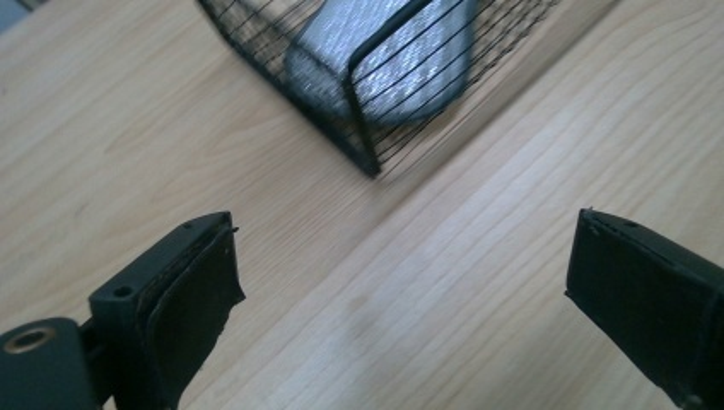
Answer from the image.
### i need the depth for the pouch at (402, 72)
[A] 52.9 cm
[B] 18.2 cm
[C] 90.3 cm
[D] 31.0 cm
B

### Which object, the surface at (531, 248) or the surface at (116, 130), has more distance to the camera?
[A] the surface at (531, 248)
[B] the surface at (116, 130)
B

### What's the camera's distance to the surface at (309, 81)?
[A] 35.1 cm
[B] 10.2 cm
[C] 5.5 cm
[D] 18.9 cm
D

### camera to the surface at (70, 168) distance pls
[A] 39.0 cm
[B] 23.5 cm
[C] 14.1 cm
B

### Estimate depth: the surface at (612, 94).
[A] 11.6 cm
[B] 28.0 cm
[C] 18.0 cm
C

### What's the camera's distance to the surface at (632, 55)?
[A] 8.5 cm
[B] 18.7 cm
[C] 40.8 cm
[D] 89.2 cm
B

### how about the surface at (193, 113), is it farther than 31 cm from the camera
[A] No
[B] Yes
A

